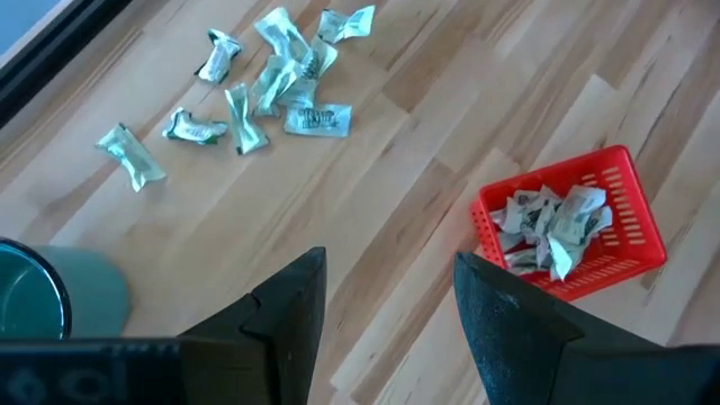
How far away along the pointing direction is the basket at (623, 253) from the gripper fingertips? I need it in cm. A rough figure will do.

Roughly 22 cm

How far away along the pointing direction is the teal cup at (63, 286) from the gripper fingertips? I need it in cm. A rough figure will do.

Roughly 10 cm

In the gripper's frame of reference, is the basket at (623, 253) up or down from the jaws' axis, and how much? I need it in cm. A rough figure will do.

Down: 11 cm

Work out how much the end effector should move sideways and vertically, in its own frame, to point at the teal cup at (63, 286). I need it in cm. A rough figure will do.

Left: 20 cm / down: 7 cm

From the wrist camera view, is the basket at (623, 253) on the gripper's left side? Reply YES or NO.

NO

